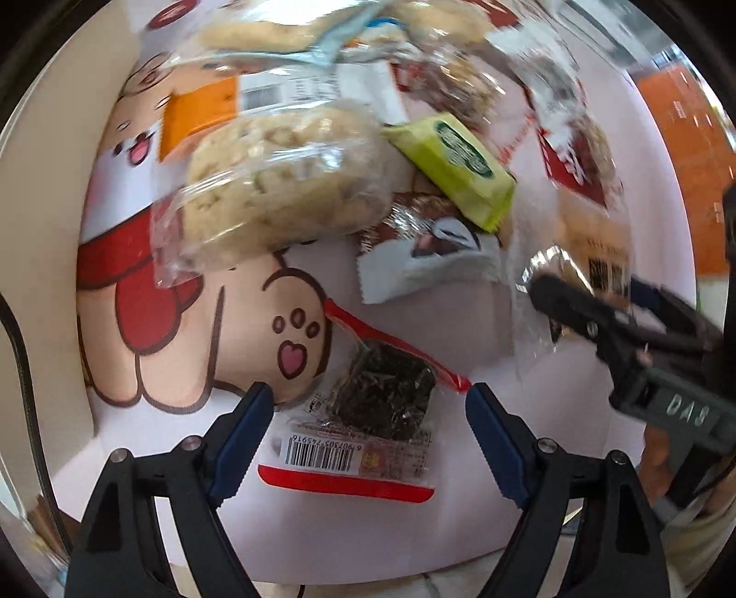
real distance the spot at (400, 552) to the rice-puff cake at (281, 180) - 19.7 cm
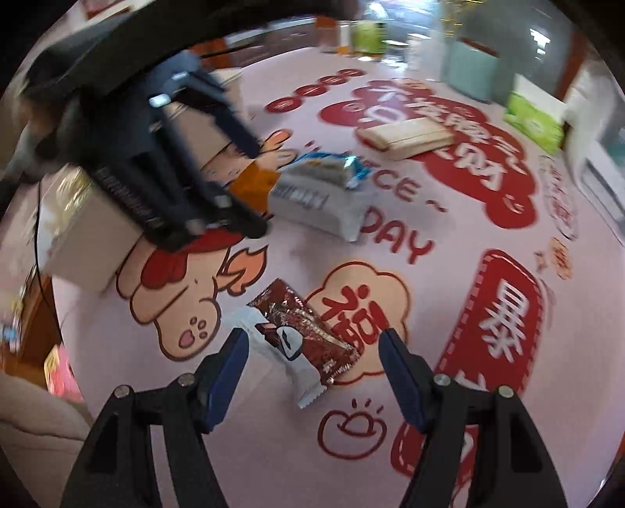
real distance the spot at (315, 296) to the brown-and-white wrapper at (301, 332) - 3.5 cm
